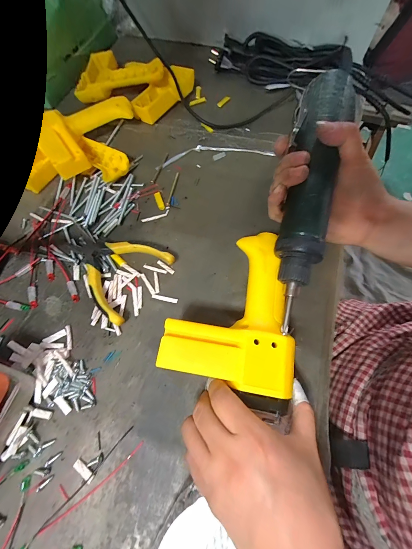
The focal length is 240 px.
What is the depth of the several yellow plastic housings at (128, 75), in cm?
41.1
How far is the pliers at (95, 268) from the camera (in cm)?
28.4
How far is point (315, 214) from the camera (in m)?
0.201
